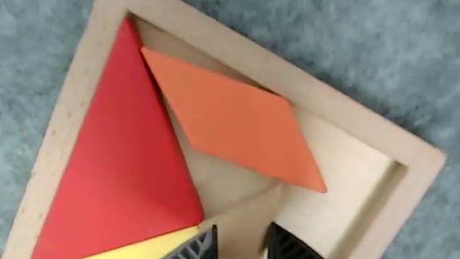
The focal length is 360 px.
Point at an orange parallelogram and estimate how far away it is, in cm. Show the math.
Position in the image: (232, 118)
Edges: (220, 157), (247, 83)
Size in the image = √((247 - 220)² + (157 - 83)²) = 79 px
Physical size ≈ 2.3 cm
Distance from the camera = focal length · physical size / size in the image = 360 · 2.3 / 79 = 10.5 cm
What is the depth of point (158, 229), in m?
0.12
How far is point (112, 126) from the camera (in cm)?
10.5
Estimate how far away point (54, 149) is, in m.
0.11
